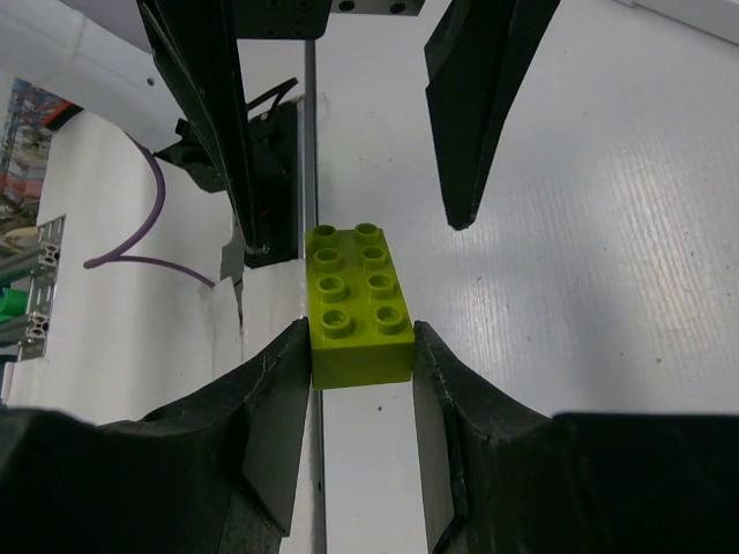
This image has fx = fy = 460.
Along the camera's viewing axis, the lime brick at (358, 302) is 143 millimetres out.
The depth of the surface at (576, 120) is 375 millimetres.
In camera coordinates, the surface at (241, 206) has a depth of 131 millimetres.
The surface at (452, 440) is at a depth of 65 millimetres.
From the viewpoint of this photo, the surface at (342, 465) is 402 millimetres away.
